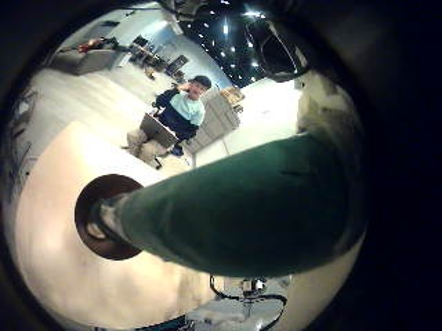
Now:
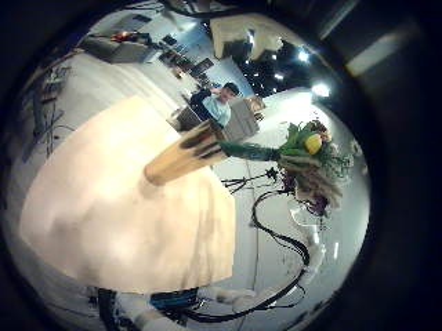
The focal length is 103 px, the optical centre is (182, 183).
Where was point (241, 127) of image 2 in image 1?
[220, 123]
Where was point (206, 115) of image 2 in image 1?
[176, 116]
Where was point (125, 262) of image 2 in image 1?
[97, 310]
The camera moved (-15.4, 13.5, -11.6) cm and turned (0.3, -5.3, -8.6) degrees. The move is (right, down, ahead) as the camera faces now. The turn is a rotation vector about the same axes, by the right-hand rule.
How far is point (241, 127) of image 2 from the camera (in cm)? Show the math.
In image 1: (220, 123)
Lens distortion: too large to triangulate
Estimated depth ≈ 183.7 cm
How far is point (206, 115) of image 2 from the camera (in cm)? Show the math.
In image 1: (176, 116)
Lens distortion: too large to triangulate
Estimated depth ≈ 107.6 cm
